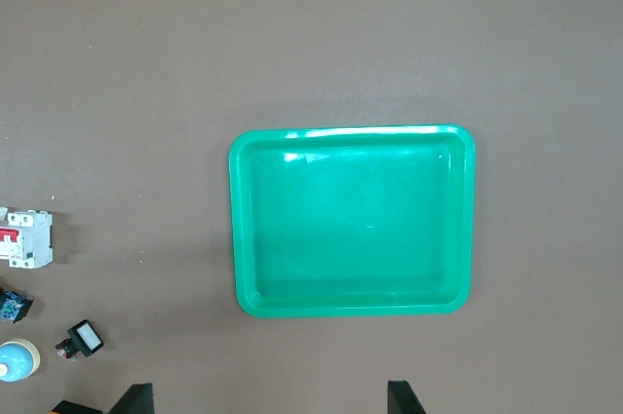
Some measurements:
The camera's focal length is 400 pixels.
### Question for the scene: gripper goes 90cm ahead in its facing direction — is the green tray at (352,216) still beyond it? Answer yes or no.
No.

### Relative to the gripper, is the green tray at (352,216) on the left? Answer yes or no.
No.

